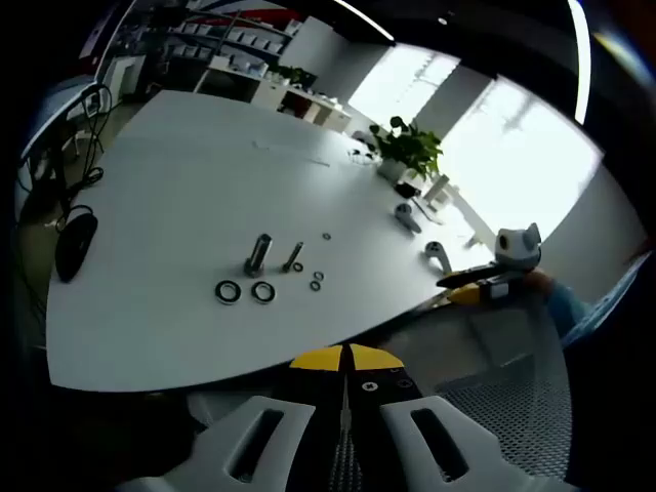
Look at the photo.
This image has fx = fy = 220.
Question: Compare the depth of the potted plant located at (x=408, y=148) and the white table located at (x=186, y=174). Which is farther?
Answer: potted plant

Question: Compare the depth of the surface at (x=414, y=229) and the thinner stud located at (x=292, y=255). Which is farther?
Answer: surface at (x=414, y=229)

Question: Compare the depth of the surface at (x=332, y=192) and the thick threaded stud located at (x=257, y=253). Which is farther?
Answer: surface at (x=332, y=192)

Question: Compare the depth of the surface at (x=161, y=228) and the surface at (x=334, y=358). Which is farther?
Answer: surface at (x=161, y=228)

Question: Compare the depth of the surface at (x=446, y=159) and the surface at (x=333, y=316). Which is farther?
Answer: surface at (x=446, y=159)

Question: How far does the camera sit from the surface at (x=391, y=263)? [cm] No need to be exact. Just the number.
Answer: 53

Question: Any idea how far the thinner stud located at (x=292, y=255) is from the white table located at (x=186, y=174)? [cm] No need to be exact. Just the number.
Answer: 30

